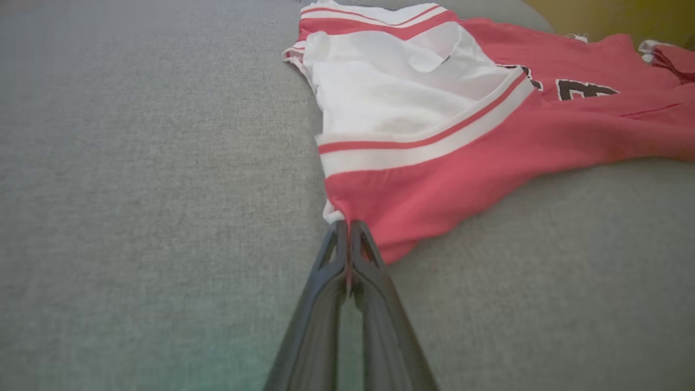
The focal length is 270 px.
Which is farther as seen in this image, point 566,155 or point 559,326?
point 566,155

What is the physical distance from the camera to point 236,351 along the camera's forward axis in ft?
0.308

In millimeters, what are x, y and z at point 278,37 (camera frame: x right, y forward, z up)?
(-58, 220, 143)

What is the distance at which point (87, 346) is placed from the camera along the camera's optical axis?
87mm

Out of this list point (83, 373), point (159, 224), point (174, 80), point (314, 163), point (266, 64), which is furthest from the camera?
point (266, 64)

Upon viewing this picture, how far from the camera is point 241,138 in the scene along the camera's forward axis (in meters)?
0.144

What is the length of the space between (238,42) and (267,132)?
111mm

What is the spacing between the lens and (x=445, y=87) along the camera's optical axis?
0.504 ft

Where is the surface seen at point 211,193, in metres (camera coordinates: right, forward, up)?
(-0.064, 0.123, 0.006)

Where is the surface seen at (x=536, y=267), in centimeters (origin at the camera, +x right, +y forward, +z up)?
(9.5, 13.1, -3.1)

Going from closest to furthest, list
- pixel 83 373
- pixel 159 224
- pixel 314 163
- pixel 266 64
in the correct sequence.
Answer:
pixel 83 373
pixel 159 224
pixel 314 163
pixel 266 64

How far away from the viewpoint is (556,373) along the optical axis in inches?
4.28

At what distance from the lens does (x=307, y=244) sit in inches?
4.64

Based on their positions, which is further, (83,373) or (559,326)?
(559,326)

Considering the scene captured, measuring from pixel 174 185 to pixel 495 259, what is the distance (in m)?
0.158

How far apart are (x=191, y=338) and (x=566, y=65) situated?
33.9 centimetres

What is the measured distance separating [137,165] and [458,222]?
16.2 centimetres

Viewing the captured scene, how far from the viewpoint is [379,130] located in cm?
13.1

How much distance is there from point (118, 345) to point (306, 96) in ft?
0.514

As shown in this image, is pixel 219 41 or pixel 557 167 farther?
pixel 219 41

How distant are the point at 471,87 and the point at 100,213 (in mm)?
197

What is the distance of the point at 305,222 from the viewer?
123 millimetres

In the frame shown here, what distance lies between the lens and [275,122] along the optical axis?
0.155m
